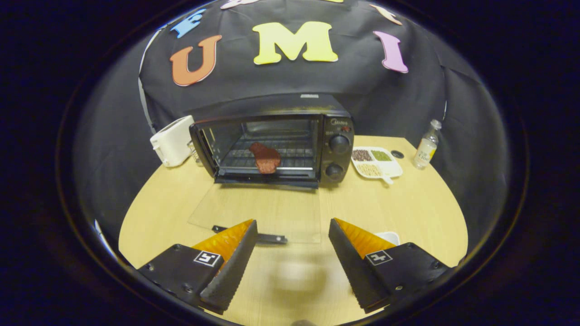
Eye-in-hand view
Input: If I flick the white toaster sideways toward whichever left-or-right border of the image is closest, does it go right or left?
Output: left
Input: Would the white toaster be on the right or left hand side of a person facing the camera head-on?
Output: right
